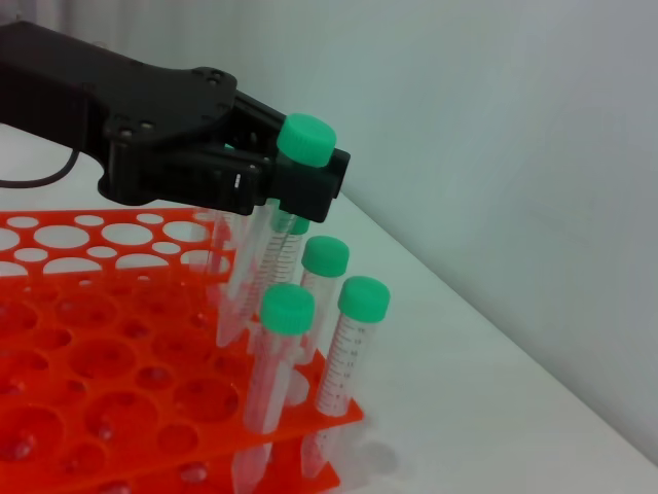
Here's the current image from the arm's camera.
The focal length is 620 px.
### How far off is the orange rack at pixel [93, 345] from whoever took this picture?
Depth: 291 mm.

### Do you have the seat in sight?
nope

